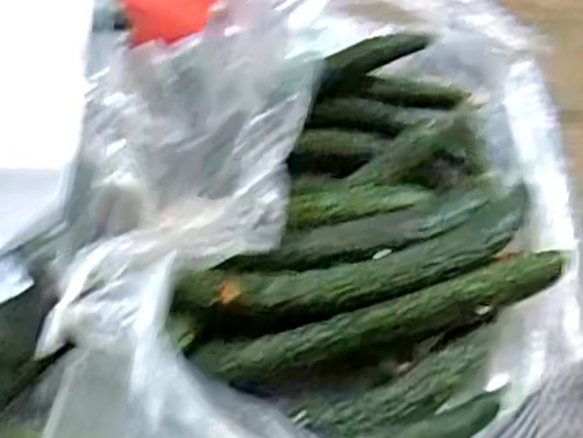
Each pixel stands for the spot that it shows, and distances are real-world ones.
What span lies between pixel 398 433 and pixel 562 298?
19.9 cm

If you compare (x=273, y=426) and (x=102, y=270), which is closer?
(x=273, y=426)

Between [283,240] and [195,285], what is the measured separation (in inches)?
3.02

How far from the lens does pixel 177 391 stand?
464 mm

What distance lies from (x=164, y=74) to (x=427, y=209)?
0.252 meters

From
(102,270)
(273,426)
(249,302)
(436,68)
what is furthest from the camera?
(436,68)

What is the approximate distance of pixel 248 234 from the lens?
601 millimetres

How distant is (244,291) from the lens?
23.89 inches

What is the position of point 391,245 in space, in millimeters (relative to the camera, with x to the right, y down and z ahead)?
(78, 21, 629)

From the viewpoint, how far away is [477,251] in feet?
2.058

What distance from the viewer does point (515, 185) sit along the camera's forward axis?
0.717 metres

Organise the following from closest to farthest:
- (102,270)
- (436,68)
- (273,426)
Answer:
(273,426), (102,270), (436,68)

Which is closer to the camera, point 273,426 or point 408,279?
point 273,426

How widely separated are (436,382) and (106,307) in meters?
0.237

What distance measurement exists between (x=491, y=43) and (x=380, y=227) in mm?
223

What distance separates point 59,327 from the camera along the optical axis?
1.705ft

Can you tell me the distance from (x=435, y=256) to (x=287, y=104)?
164 millimetres

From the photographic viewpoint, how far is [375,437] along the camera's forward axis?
533 millimetres

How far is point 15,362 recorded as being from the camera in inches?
24.17

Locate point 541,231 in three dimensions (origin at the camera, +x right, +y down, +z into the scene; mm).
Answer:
(209, 10, 667)

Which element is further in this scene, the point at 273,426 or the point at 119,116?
the point at 119,116

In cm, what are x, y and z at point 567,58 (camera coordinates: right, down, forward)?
(68.5, -39.6, 197.9)

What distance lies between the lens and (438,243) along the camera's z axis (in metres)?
0.630
